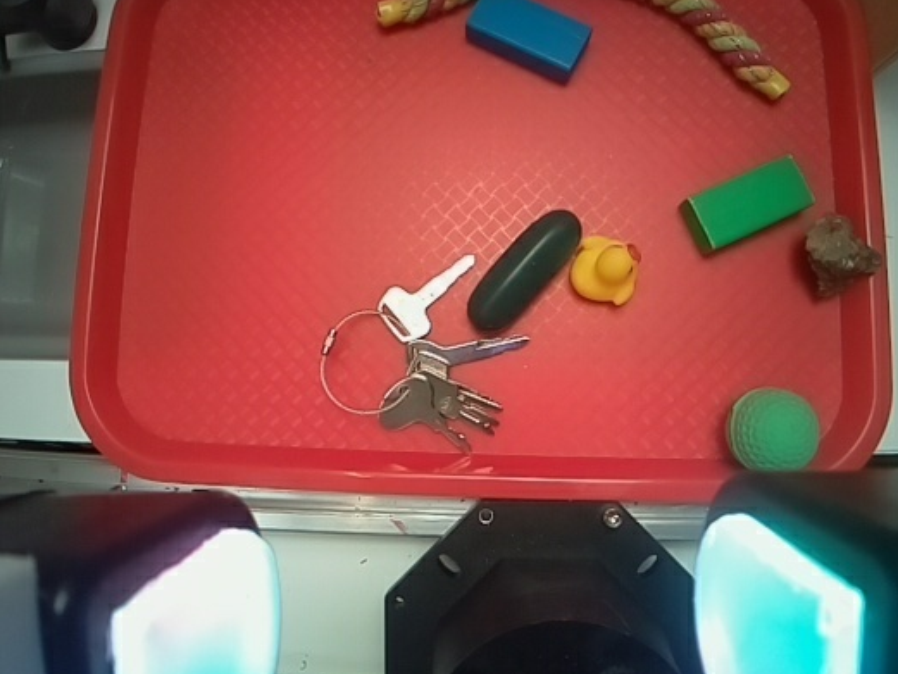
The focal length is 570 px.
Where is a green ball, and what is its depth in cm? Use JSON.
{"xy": [773, 428], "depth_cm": 25.6}
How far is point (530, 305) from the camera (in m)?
0.287
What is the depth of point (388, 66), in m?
0.305
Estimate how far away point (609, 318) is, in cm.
29.1
